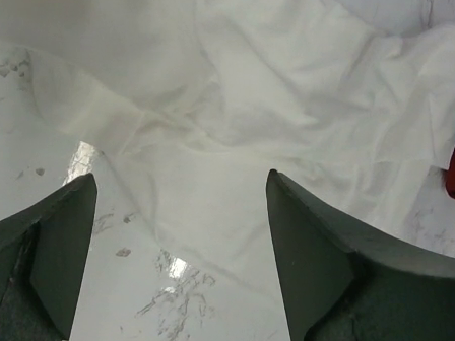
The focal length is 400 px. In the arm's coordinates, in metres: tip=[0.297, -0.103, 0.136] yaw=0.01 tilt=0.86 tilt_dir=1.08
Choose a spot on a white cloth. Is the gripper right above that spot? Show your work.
White cloth: pixel (212, 74)
Spot straight below the gripper: (88, 138)
Offset right in the picture ≈ 0.085 m
Offset up in the picture ≈ 0.040 m
Picture right, in the arm's axes = (cos(yaw), sin(yaw)) = (cos(0.01), sin(0.01)) = (1.000, 0.010)
Picture up, in the arm's axes = (-sin(yaw), cos(yaw)) = (-0.010, 1.000)
Move = offset right · picture right + offset up · picture up = 0.085 · (1.000, 0.010) + 0.040 · (-0.010, 1.000) = (0.085, 0.041) m
Target = tip + move = (0.297, -0.103) + (0.085, 0.041) = (0.382, -0.062) m
Length of the move = √(0.085² + 0.041²) = 0.094 m
Lined up (within 0.02 m)? 0.094 ≥ 0.02, so no
